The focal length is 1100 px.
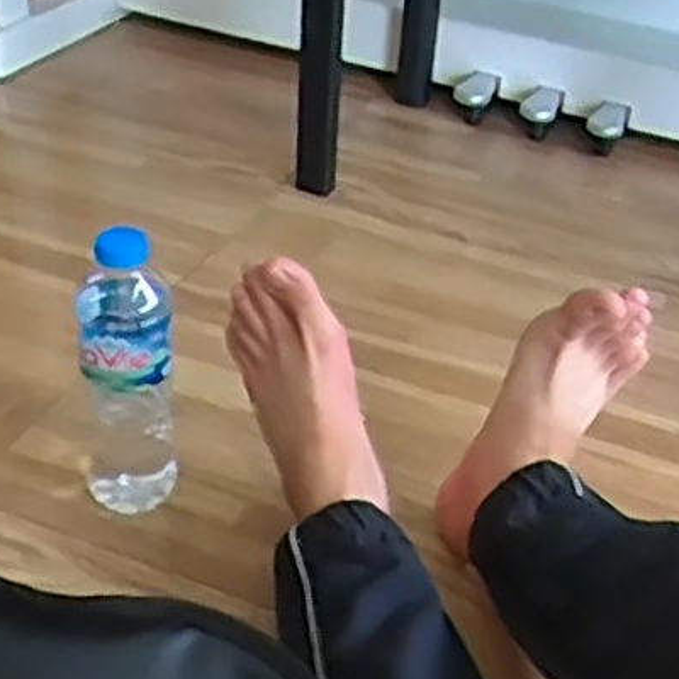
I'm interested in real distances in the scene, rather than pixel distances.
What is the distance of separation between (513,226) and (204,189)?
1.134 feet

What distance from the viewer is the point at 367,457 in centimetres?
72.7

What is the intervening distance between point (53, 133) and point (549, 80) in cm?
60.4

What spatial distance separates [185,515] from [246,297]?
0.181m

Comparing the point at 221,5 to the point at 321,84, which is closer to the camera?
the point at 321,84

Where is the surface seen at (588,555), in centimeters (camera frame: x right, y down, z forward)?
(14.4, 12.5, 63.2)

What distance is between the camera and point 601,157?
1.286m

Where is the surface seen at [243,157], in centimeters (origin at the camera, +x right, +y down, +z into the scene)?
(-10.9, -21.0, 126.3)

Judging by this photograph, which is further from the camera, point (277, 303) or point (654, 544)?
point (277, 303)

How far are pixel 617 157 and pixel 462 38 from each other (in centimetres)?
24.7

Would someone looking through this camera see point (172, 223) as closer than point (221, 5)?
Yes

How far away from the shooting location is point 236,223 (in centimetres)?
115.9

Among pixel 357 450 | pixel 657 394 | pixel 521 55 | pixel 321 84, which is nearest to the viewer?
pixel 357 450

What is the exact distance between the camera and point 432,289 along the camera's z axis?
107.1cm

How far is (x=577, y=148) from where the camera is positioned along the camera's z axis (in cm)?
131.3

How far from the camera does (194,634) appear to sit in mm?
558

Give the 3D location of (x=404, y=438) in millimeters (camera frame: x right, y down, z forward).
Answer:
(53, 79, 878)

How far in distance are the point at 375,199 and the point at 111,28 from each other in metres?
0.524

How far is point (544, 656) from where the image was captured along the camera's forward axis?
627 millimetres

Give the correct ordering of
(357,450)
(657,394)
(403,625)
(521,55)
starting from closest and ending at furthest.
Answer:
(403,625), (357,450), (657,394), (521,55)

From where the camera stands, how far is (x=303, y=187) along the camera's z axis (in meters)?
1.216

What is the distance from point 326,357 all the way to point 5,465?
0.931 feet

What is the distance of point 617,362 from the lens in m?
0.743
